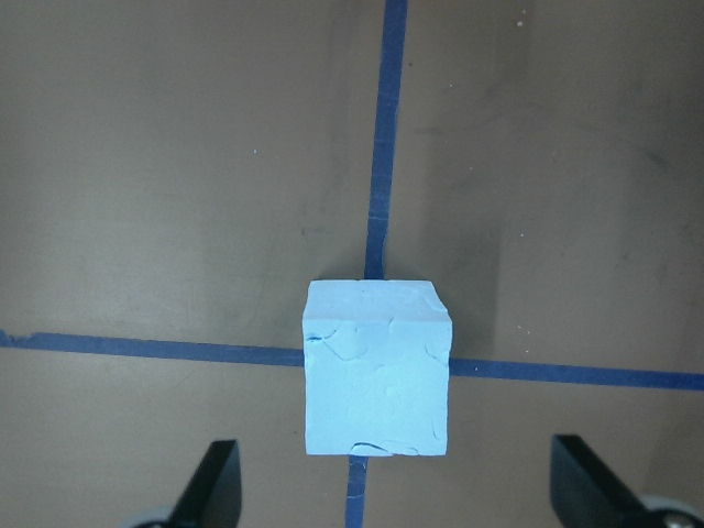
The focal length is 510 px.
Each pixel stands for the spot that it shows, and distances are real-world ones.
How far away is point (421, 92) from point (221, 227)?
0.11 m

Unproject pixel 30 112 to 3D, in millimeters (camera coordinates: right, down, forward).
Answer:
(-151, -70, 236)

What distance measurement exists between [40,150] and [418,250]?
0.19m

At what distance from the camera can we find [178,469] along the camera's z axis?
286 mm

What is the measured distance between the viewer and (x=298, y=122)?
23.7cm

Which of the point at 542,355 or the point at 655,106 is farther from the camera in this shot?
the point at 542,355

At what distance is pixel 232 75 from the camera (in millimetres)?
232

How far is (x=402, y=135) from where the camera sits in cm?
23.8

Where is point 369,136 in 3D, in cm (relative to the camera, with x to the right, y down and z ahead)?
(0.7, -5.9, 23.9)

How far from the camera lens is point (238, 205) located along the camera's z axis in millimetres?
247

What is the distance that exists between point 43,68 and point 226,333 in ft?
0.49

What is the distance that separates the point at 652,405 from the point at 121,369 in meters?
0.28

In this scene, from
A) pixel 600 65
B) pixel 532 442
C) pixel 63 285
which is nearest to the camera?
pixel 600 65

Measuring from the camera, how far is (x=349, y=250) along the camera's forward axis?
9.96 inches

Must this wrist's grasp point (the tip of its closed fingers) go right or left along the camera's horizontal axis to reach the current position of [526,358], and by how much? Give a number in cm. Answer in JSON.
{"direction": "right", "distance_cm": 7.8}

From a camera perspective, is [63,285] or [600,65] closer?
[600,65]

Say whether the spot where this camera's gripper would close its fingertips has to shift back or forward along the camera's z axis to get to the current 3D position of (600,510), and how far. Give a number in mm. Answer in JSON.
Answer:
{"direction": "back", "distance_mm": 45}

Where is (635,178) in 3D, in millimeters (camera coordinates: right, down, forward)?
(134, -41, 243)

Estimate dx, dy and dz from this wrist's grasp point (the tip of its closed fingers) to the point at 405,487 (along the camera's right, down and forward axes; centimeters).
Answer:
(1.7, 6.9, 12.9)

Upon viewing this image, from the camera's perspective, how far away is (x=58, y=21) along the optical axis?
0.23 metres

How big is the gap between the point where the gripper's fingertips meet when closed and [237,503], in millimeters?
49

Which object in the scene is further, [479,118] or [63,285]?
[63,285]

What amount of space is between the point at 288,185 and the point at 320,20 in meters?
0.07

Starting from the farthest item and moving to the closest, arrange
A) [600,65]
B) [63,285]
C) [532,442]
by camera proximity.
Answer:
[532,442]
[63,285]
[600,65]

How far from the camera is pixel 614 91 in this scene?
0.23 metres

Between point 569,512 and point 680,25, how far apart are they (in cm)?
21.4

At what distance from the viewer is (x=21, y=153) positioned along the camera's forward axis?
24.1 centimetres
